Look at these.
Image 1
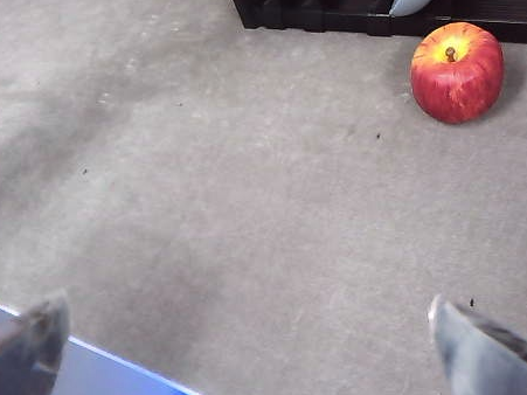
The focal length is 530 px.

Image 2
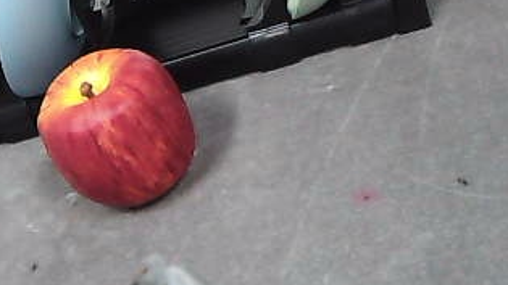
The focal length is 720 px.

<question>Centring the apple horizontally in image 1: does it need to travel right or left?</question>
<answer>Left.</answer>
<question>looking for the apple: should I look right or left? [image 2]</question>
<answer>Left.</answer>
